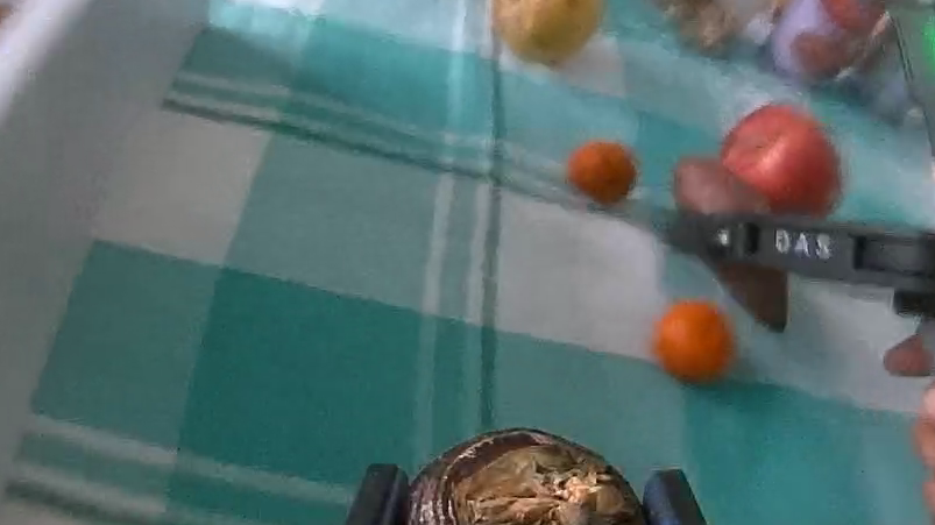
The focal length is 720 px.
Question: If a printer prints this photo starting from its top edge, which of the big red apple near (x=779, y=149) or the smaller tangerine near (x=695, y=348) gets printed first?
Answer: the big red apple

Question: Looking at this photo's reflection in a mirror, which side of the picture is the smaller tangerine near (x=695, y=348) on, right or left?
Answer: left

